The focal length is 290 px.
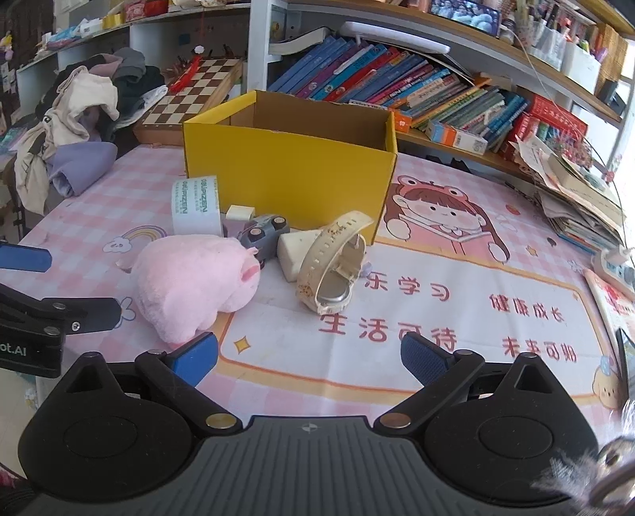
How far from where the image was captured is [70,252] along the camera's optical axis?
0.941 ft

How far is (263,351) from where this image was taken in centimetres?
23.4

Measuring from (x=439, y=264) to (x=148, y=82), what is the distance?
0.741 meters

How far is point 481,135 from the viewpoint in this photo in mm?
597

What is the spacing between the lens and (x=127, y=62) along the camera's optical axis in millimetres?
486

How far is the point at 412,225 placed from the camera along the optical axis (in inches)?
15.37

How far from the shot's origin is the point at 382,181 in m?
0.284

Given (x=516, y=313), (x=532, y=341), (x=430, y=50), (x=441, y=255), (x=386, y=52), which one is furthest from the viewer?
(x=386, y=52)

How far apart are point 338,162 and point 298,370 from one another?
197 millimetres

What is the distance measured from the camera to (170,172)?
0.438 meters

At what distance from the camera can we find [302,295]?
0.818ft

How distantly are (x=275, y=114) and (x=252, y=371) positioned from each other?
1.365 feet

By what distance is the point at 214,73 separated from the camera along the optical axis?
0.553 m

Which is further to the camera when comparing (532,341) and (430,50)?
(430,50)

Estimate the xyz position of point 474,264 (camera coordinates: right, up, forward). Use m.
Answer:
(0.219, 0.000, 0.344)

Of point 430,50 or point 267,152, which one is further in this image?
point 430,50

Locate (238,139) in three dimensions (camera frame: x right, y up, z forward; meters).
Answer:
(-0.072, 0.132, 0.288)

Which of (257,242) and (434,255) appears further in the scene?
(434,255)

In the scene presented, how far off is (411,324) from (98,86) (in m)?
0.684

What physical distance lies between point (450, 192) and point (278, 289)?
0.388 meters

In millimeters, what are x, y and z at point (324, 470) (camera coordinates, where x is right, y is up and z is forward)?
(3, -35, 41)

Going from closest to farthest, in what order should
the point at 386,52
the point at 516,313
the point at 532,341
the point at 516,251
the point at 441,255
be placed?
the point at 532,341 → the point at 516,313 → the point at 441,255 → the point at 516,251 → the point at 386,52

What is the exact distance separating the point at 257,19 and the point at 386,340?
0.635 meters
